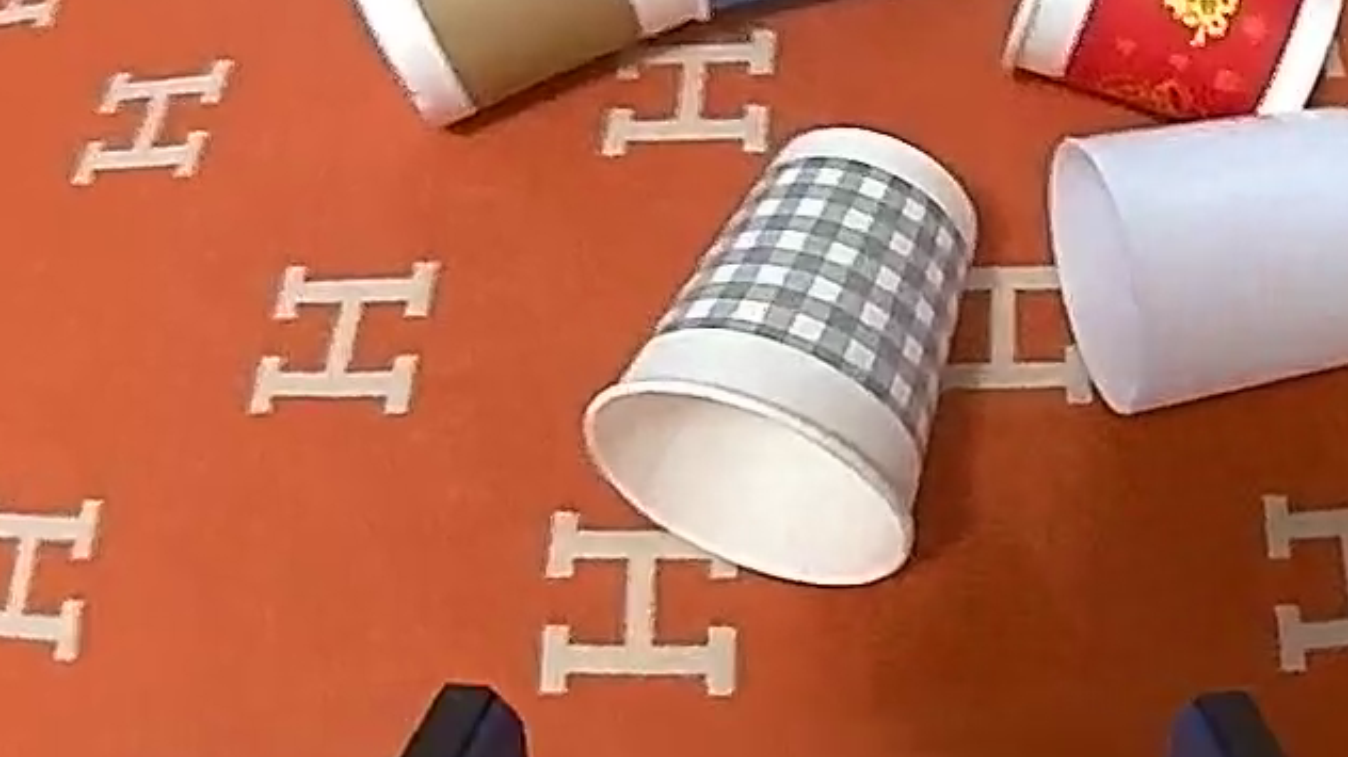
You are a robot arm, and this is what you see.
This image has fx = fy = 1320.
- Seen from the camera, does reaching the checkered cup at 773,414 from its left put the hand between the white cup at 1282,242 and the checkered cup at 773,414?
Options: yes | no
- no
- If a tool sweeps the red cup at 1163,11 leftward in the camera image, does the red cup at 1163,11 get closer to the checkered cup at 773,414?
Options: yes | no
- yes
